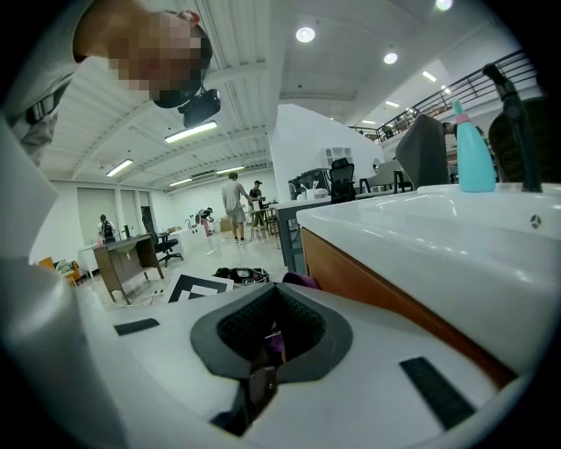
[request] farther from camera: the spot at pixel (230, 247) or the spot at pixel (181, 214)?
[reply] the spot at pixel (181, 214)
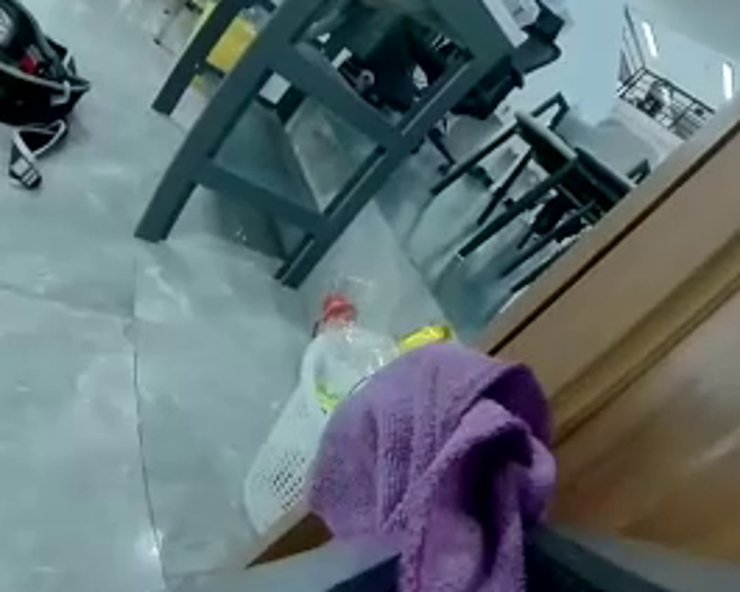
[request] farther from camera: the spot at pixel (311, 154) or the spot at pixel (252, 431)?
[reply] the spot at pixel (311, 154)
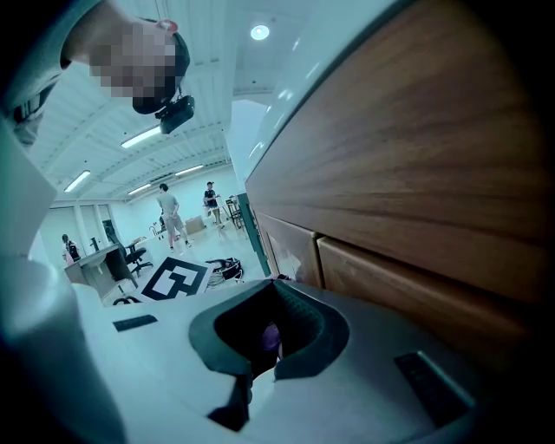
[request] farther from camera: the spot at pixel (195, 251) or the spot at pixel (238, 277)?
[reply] the spot at pixel (195, 251)
